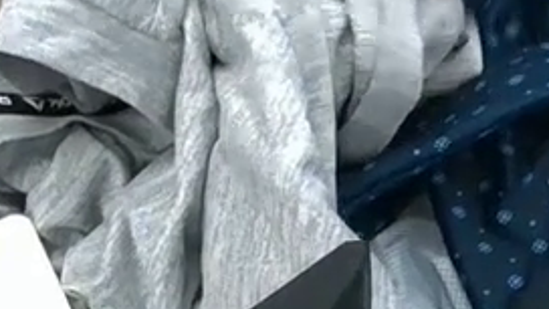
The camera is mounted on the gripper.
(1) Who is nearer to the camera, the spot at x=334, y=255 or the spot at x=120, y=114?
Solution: The spot at x=334, y=255.
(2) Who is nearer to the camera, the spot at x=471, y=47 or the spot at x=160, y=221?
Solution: The spot at x=160, y=221.
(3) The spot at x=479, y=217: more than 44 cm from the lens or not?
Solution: No.
